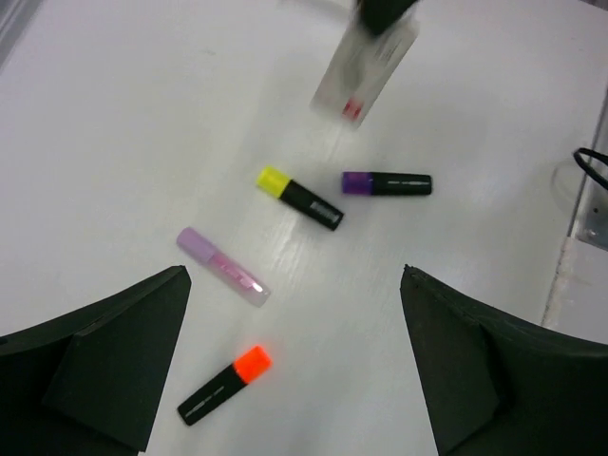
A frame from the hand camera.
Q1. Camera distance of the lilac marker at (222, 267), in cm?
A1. About 40.4 centimetres.

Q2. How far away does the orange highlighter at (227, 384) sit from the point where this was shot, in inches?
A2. The orange highlighter at (227, 384) sits about 14.9 inches away.

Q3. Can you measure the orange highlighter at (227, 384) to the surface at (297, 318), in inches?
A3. Around 3.8 inches, point to point.

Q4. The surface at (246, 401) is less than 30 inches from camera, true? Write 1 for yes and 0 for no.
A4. 1

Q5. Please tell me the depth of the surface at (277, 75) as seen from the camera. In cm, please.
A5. Maybe 45.4 centimetres.

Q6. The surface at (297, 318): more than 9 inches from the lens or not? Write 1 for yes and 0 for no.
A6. 1

